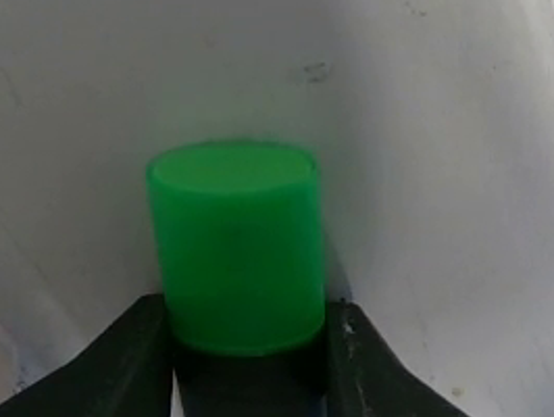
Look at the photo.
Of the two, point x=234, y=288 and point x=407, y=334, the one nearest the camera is point x=234, y=288.
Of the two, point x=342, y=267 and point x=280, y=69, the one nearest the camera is point x=280, y=69.
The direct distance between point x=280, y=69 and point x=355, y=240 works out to three centimetres.
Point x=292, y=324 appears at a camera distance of thirteen centimetres.
